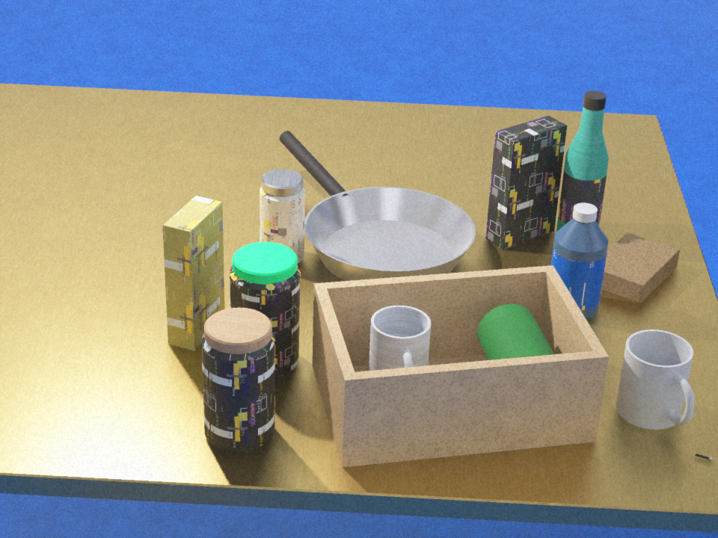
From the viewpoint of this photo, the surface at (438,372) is 1.51 metres away.
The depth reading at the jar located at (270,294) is 1.62 metres.
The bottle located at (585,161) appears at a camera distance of 1.91 metres.
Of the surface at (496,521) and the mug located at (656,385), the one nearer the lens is the mug located at (656,385).
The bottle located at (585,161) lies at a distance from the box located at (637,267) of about 0.16 metres.
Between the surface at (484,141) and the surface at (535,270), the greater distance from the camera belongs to the surface at (484,141).
